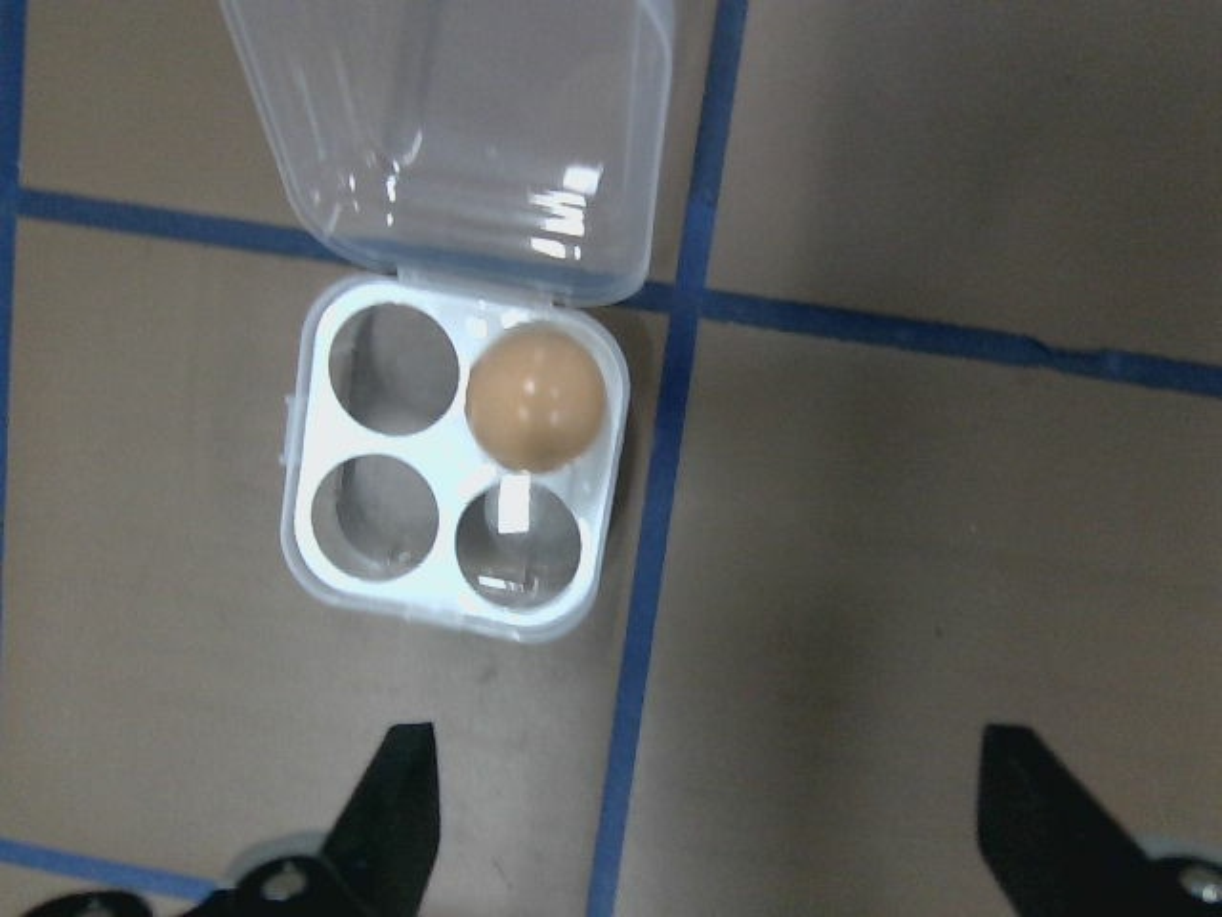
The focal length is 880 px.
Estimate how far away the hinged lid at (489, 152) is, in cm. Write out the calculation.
Actual span ≈ 12.7 cm
Edge pixels: (275, 152), (659, 152)
Span in the image = 659 - 275 = 384 px
Distance from the camera = focal length * actual span / span in the image = 880 * 12.7 / 384 = 29.1 cm
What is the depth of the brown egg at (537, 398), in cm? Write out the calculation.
Actual span ≈ 4.0 cm
Edge pixels: (486, 450), (586, 350)
Span in the image = sqrt((586 - 486)^2 + (450 - 350)^2) = 141 px
Distance from the camera = focal length * actual span / span in the image = 880 * 4.0 / 141 = 25.0 cm
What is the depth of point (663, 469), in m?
0.303
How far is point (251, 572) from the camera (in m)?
0.315
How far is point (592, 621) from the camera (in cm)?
31.1
